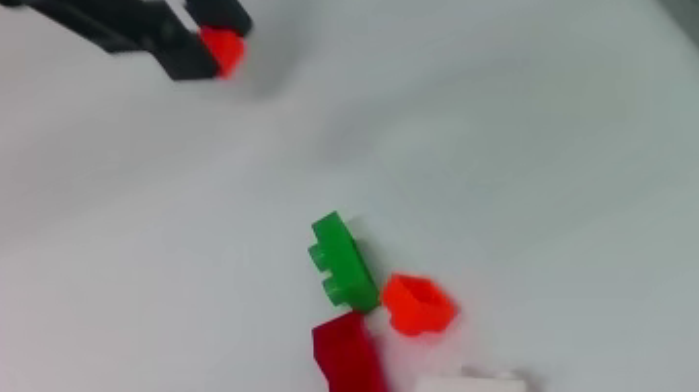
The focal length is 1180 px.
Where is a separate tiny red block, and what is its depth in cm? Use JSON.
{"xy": [417, 305], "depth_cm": 33.6}
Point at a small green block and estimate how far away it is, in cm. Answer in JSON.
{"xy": [333, 252], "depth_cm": 36.1}
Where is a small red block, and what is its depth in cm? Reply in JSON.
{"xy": [222, 43], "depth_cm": 39.5}
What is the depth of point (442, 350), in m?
0.339
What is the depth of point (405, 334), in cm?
34.6
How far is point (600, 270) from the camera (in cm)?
34.2
